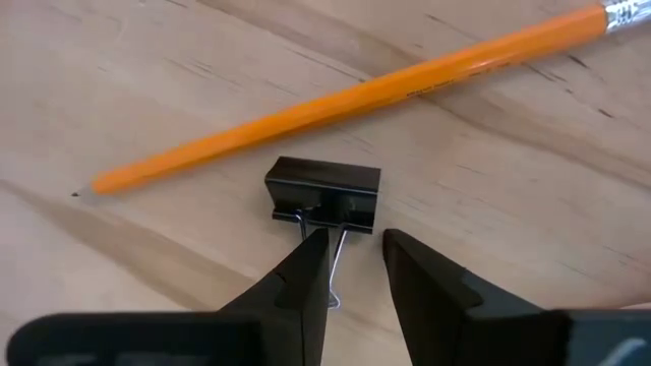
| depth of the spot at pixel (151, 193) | 4.3 in |
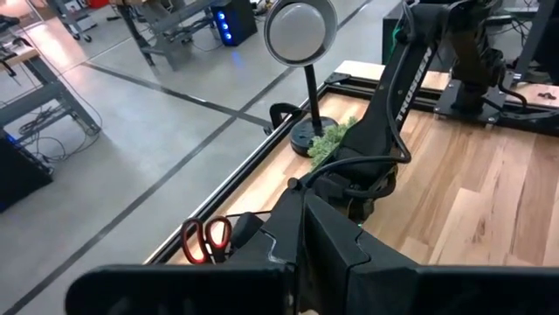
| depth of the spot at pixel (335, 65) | 106.3 in |
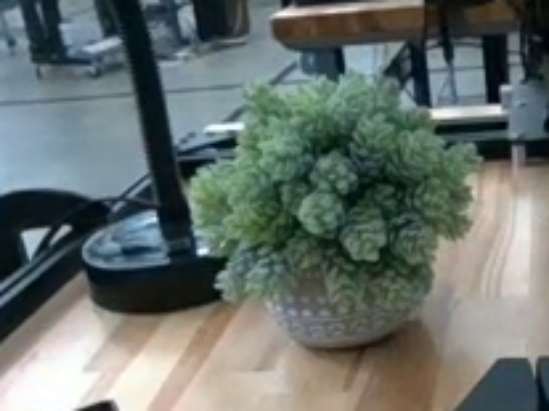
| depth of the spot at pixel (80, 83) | 217.0 in |
